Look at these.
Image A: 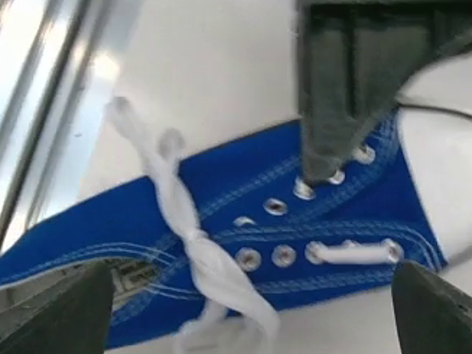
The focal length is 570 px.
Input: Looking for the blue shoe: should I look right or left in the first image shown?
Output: Right.
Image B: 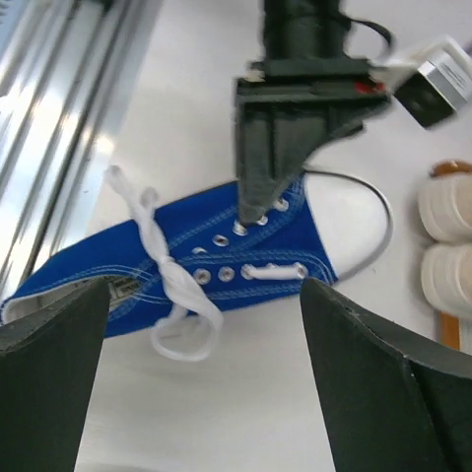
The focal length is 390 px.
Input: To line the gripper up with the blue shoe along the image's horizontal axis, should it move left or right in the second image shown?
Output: Right.
